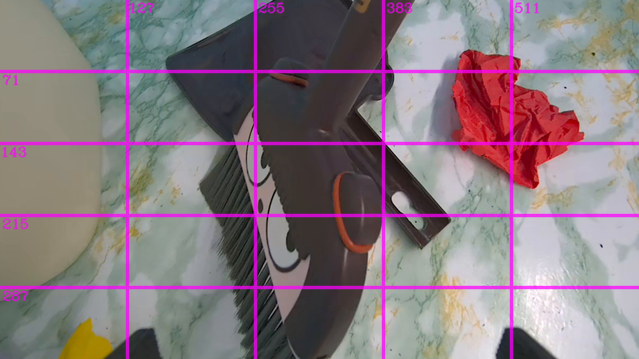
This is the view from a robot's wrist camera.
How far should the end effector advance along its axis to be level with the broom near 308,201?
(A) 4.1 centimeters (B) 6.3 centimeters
(B)
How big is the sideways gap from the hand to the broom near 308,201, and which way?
0.6 centimeters to the left
